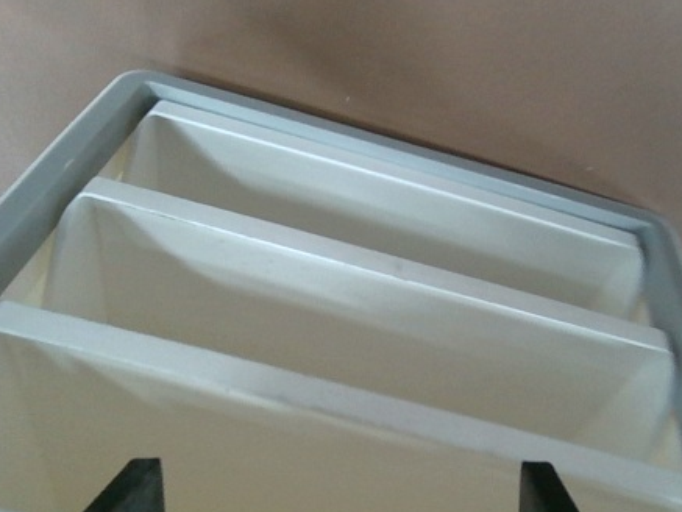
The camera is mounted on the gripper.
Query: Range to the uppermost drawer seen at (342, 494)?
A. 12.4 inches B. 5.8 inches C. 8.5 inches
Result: C
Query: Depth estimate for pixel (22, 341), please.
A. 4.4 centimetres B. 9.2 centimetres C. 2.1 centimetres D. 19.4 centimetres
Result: D
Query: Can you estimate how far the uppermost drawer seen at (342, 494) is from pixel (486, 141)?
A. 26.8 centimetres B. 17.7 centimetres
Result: B
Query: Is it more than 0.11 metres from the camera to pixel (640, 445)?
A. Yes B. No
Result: A
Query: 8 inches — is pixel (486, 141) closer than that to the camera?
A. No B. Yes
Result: A
